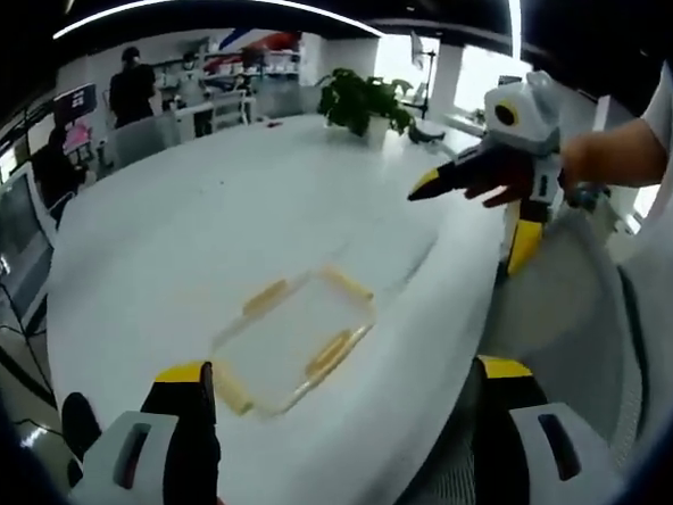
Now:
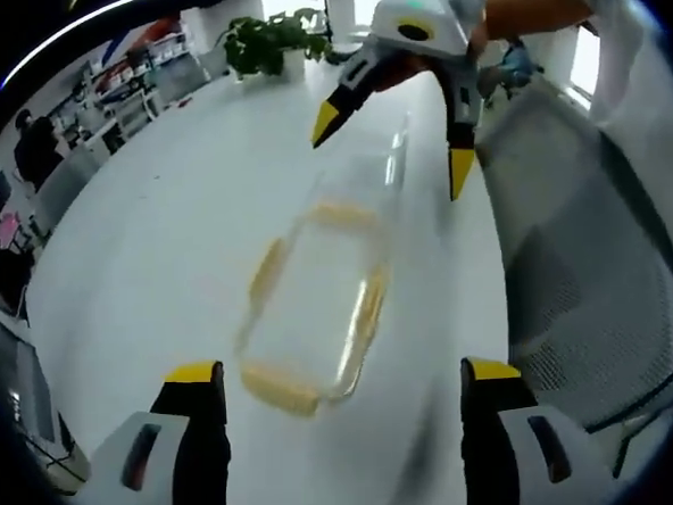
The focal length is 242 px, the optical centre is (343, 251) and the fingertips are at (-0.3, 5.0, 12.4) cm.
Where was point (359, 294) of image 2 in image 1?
[320, 349]
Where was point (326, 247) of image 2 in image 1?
[319, 303]
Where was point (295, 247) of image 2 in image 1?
[297, 291]
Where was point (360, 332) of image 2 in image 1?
[308, 376]
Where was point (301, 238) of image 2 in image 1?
[306, 287]
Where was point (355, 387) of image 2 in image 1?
[283, 412]
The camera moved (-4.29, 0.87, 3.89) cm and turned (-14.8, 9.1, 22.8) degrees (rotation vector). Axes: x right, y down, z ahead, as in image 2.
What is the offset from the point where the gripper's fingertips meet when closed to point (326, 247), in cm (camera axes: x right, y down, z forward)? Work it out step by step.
Same point in image 1: (319, 303)
Lens distortion: small
With the camera's turn undone = (319, 303) rotated by (14.8, -9.1, -22.8) degrees = (291, 254)
Shift in x = 291 - 326 = -35 px
Pixels from centre = 291 - 343 = -52 px
Depth = (focal length * move right - pixels from centre * move ahead) / shift = (242 * (-4.29) - (-52) * 3.89) / (-35) = (-1038.18 - (-202.28)) / (-35) = -835.9 / (-35) = 23.9 cm
Right of the camera = (x - centre x) * depth / focal length = (326 - 343) * 23.9 / 242 = -1.7 cm
Down from the camera = (y - centre y) * depth / focal length = (247 - 251) * 23.9 / 242 = -0.4 cm
From the fingertips = (right, down, depth) - fingertips = (-1.7, -0.4, 23.9) - (-0.3, 5.0, 12.4) = (-1.4, -5.4, 11.5) cm
Is that point where the fingertips would close? no
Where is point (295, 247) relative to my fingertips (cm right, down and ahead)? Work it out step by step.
Same point in image 1: (297, 291)
Lens distortion: small
With the camera's turn undone = (297, 291) rotated by (14.8, -9.1, -22.8) degrees = (265, 253)
Shift in x = 265 - 295 = -30 px
Pixels from centre = 265 - 343 = -78 px
Depth = (focal length * move right - pixels from centre * move ahead) / shift = (242 * (-4.29) - (-78) * 3.89) / (-30) = (-1038.18 - (-303.42)) / (-30) = -734.76 / (-30) = 24.5 cm
Right of the camera = (x - centre x) * depth / focal length = (295 - 343) * 24.5 / 242 = -4.9 cm
Down from the camera = (y - centre y) * depth / focal length = (247 - 251) * 24.5 / 242 = -0.4 cm
From the fingertips = (right, down, depth) - fingertips = (-4.9, -0.4, 24.5) - (-0.3, 5.0, 12.4) = (-4.6, -5.4, 12.1) cm
Is that point where the fingertips would close? no
